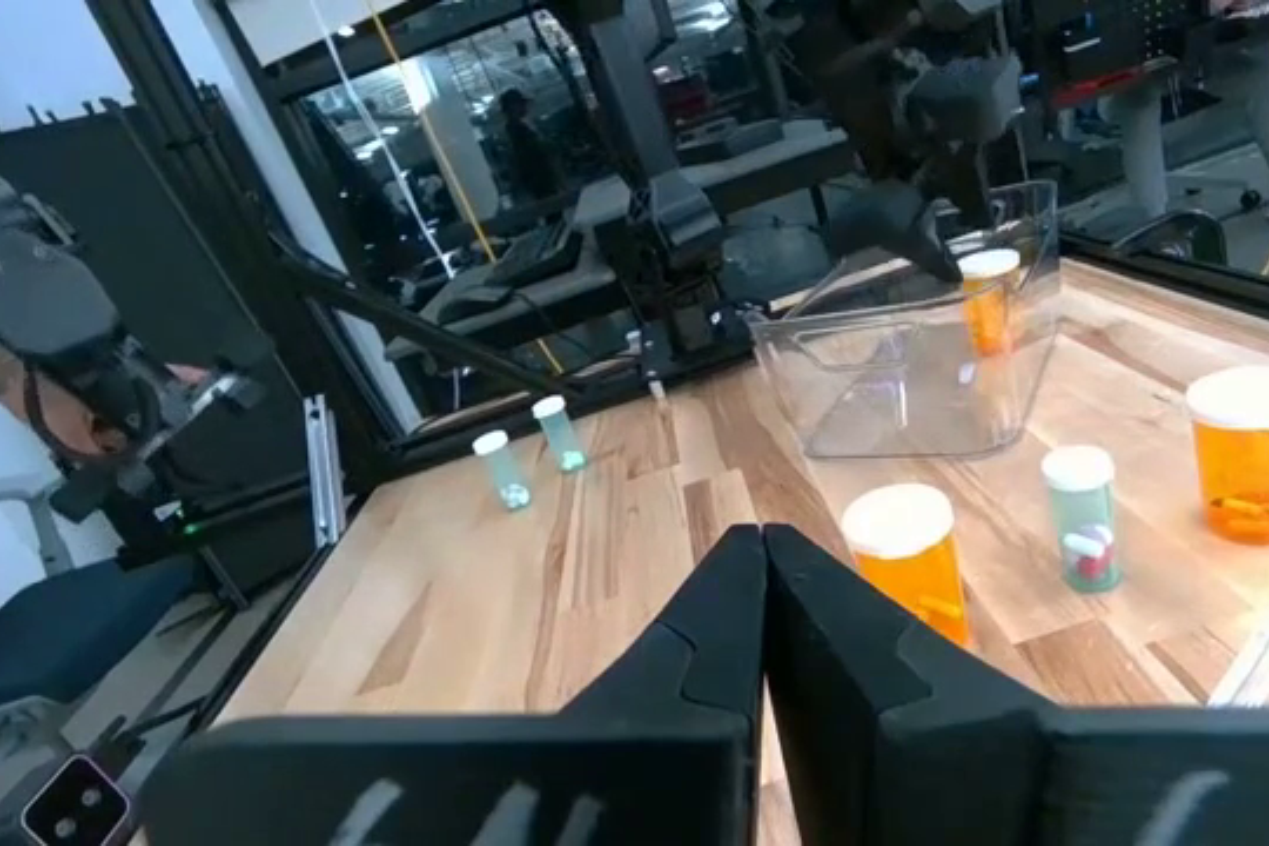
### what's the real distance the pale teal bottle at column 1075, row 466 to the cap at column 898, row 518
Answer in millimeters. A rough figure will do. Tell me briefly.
It's about 77 mm.

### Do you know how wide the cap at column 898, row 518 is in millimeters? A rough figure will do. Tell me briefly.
About 46 mm, judging by the image.

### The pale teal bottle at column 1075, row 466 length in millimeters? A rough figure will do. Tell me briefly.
Best guess, 66 mm.

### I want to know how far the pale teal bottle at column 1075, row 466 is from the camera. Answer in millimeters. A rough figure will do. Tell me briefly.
Depth: 318 mm.

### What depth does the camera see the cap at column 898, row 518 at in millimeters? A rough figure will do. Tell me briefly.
That's 319 mm.

